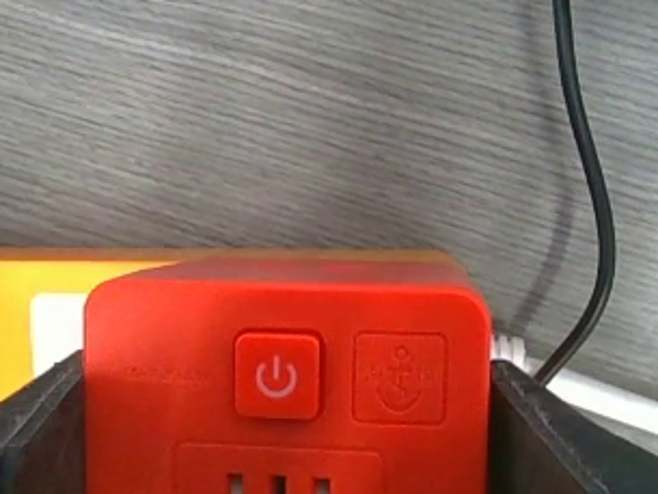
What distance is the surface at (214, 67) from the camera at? around 8.1 in
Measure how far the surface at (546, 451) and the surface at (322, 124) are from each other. around 4.6 in
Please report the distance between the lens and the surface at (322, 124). around 8.0 in
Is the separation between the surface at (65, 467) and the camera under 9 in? yes
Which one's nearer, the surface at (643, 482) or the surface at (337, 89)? the surface at (643, 482)
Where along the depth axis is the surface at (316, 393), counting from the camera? around 4.6 in
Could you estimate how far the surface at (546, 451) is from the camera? around 4.1 in
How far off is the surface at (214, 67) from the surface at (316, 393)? around 4.5 in
